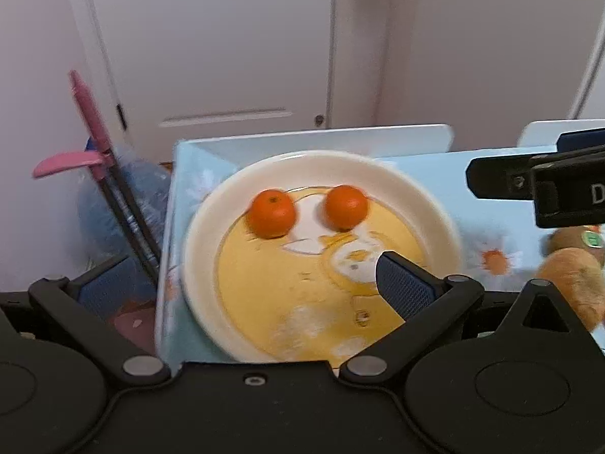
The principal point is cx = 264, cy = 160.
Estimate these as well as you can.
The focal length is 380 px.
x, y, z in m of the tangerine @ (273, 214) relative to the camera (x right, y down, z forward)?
(0.013, 0.033, 0.284)
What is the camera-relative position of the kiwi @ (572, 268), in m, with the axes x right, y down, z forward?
(0.218, 0.068, 0.187)
